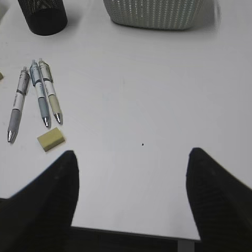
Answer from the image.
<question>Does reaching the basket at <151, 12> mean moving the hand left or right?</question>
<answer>Right.</answer>
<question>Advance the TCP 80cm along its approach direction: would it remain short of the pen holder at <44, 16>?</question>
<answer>No.</answer>
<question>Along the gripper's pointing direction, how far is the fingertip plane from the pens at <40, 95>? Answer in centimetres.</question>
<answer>About 27.4cm.</answer>
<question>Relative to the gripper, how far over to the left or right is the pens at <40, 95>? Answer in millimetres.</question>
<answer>Left: 137mm.</answer>
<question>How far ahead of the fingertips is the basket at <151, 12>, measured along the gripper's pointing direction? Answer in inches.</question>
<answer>About 15.1in.</answer>
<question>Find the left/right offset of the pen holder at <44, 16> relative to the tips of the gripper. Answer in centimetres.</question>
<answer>Left: 14.8cm.</answer>
